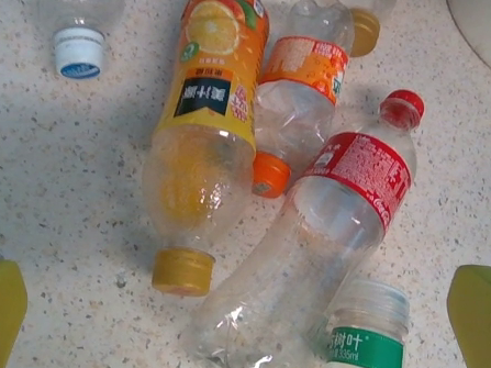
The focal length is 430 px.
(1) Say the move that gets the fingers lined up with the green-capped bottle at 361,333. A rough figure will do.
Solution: Right: 67 millimeters, down: 125 millimeters
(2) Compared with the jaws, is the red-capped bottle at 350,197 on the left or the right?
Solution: Right
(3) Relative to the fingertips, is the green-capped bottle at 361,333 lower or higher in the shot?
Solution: Lower
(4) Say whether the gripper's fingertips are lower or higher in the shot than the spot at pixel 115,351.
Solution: Higher
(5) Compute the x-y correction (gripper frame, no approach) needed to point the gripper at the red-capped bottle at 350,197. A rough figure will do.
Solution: Right: 65 millimeters, down: 71 millimeters
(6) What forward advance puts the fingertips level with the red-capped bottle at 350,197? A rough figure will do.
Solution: About 132 millimeters
